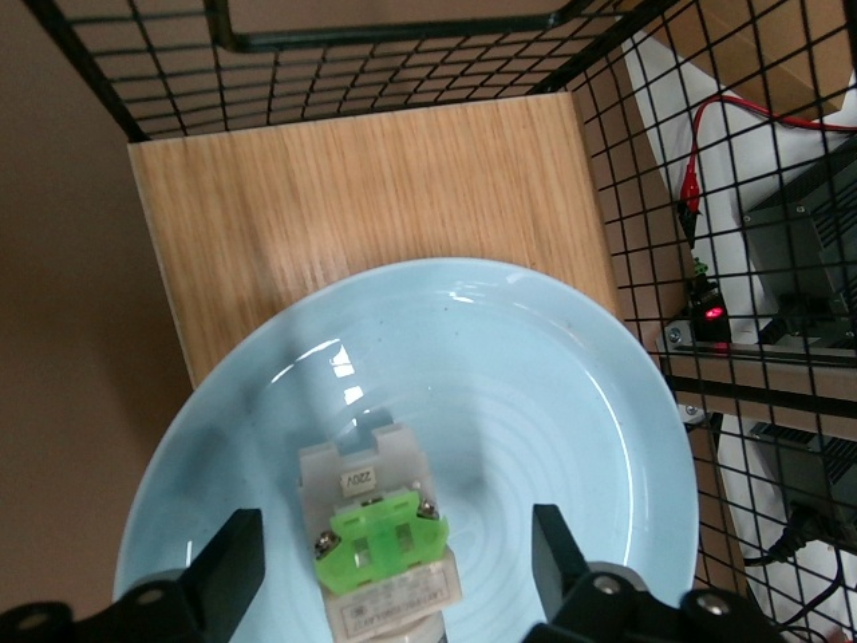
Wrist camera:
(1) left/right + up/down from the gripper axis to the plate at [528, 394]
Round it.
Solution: right 0.04 meters, then up 0.04 meters
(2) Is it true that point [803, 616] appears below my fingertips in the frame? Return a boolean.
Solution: true
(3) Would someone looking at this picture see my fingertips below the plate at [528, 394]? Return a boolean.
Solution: true
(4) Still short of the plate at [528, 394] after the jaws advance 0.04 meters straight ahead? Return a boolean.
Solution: false
